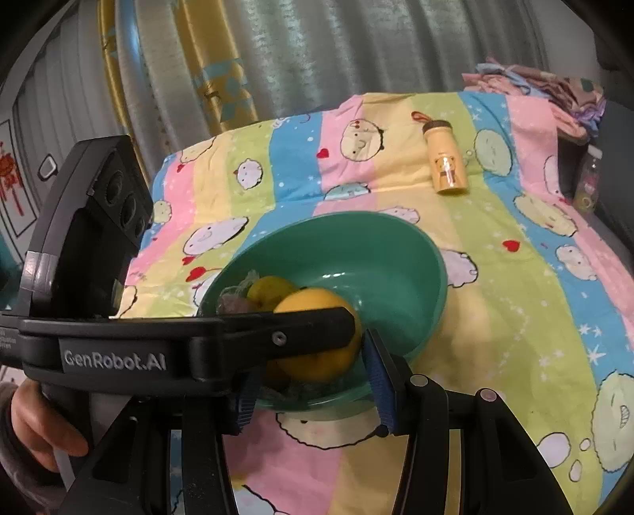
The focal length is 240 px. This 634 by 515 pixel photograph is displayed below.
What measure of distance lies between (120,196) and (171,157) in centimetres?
75.7

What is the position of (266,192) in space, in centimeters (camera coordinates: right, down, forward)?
(-11.6, -18.9, 56.3)

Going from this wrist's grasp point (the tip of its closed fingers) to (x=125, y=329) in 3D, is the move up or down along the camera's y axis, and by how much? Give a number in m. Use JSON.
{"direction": "up", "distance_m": 0.022}

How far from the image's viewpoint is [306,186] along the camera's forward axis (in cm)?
53.5

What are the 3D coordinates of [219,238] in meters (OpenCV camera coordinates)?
(-0.202, -0.070, 0.489)

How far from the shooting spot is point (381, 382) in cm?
8.0

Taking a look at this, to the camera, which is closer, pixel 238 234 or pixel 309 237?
pixel 309 237

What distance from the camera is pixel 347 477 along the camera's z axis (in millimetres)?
123

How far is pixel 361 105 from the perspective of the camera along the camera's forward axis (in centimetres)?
41.5

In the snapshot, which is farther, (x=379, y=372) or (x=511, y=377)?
(x=511, y=377)

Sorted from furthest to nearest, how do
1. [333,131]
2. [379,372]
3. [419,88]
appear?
[419,88], [333,131], [379,372]

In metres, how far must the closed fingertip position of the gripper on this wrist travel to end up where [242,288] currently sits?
0.112

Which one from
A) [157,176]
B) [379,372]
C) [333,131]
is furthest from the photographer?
[157,176]

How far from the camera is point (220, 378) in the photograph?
5.2cm

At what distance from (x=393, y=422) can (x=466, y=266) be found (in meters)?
0.246

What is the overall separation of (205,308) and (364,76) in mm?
956

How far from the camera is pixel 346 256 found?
0.272 m

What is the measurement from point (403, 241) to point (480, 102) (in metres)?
0.489

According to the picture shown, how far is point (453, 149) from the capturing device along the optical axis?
1.161 ft

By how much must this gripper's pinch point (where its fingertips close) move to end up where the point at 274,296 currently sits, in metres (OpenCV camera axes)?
(-0.040, -0.012, 0.100)

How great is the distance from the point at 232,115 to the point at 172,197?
48.4cm

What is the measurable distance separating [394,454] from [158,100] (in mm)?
1350

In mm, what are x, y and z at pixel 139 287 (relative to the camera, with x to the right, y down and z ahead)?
(-372, 36, 422)

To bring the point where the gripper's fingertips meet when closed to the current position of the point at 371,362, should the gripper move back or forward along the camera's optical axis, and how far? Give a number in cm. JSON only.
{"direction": "back", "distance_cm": 3.3}

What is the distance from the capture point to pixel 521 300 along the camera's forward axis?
19.0 cm

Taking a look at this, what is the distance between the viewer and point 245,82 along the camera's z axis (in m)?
0.768

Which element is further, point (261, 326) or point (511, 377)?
point (511, 377)
